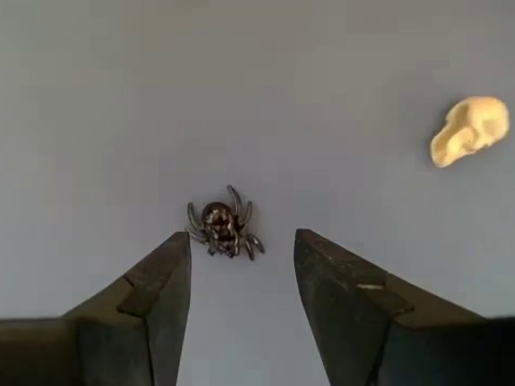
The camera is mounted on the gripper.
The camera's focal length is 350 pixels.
- Which way in the image should the cream skull be dragged so it ends up nearer the black spider, right or left?
1: right
2: left
- 2
- To line the cream skull up horizontally with the black spider in the image, which way should it not slide, left or right?
1: right
2: left
- 1
